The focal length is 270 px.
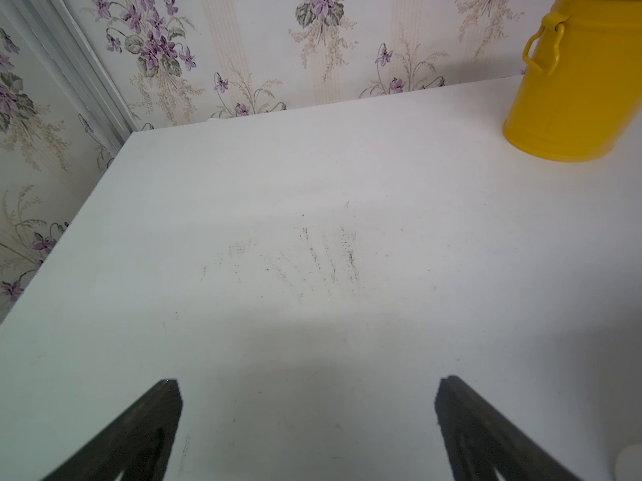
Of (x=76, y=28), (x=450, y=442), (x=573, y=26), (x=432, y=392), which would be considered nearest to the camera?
(x=450, y=442)

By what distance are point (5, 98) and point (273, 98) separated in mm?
304

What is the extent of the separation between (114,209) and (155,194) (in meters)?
0.05

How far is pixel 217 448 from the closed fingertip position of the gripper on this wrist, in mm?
99

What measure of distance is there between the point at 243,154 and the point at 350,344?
0.25 meters

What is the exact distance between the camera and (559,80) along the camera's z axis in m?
0.23

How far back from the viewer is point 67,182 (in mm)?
333

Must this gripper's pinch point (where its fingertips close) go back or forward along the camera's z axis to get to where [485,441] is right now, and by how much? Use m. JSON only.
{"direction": "back", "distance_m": 0.023}

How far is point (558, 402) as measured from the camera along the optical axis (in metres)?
0.15

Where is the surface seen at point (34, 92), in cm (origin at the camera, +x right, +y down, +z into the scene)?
(-33.9, -16.4, 30.2)

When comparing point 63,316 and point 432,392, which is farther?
point 63,316

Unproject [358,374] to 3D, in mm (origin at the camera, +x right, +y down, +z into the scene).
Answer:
(23, 77, 168)

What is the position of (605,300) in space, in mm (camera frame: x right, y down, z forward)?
(181, 36, 181)

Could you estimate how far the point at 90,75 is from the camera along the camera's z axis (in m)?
0.35

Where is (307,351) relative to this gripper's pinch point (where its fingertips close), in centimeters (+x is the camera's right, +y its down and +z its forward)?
(-0.5, 2.0, 8.4)

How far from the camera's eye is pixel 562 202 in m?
0.23

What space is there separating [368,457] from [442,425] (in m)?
0.07

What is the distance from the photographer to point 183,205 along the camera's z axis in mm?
285

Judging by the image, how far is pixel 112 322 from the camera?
0.681 feet

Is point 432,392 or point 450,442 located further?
point 432,392

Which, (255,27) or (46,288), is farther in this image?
(255,27)

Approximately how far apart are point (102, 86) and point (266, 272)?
0.38 m

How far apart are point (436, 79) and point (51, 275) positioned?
20.38 inches

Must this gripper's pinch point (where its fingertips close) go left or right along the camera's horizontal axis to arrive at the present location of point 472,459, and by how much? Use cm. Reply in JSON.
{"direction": "right", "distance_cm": 4.8}

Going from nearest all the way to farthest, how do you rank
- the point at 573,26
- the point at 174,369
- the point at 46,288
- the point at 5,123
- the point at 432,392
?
the point at 432,392 < the point at 174,369 < the point at 573,26 < the point at 46,288 < the point at 5,123

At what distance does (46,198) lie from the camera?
0.31 metres

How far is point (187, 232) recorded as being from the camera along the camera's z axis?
25.9 centimetres
